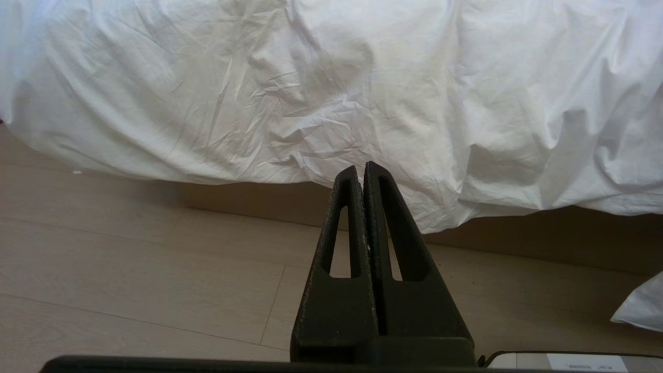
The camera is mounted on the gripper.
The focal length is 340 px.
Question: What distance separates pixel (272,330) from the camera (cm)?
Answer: Estimated at 73.5cm.

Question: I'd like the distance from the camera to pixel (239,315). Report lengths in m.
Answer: The depth is 0.758m.

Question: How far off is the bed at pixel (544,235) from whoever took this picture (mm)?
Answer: 783mm from the camera.

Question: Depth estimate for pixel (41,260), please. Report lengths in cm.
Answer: Approximately 86.7cm.

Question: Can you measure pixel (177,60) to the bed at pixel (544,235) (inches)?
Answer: Close to 32.7in.

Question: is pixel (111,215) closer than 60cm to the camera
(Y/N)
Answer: N

